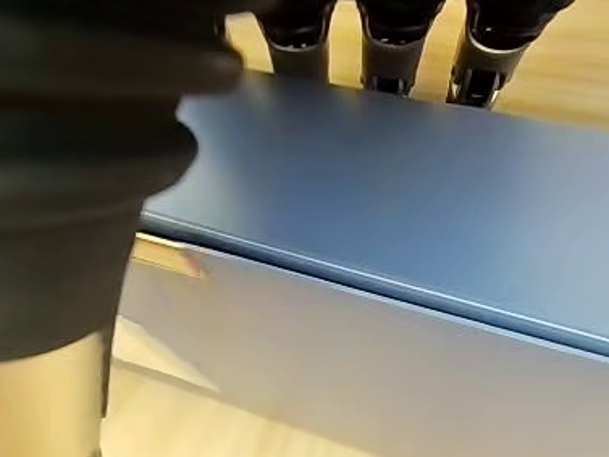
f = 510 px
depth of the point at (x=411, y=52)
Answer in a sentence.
The point at (x=411, y=52) lies at roughly 140 mm from the camera.
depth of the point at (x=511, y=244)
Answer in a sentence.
The point at (x=511, y=244) lies at roughly 104 mm from the camera.
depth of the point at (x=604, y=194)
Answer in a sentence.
The point at (x=604, y=194) lies at roughly 113 mm from the camera.
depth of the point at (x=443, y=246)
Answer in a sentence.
The point at (x=443, y=246) lies at roughly 104 mm from the camera.
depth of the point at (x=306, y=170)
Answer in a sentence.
The point at (x=306, y=170) lies at roughly 118 mm from the camera.
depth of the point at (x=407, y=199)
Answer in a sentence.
The point at (x=407, y=199) lies at roughly 111 mm from the camera.
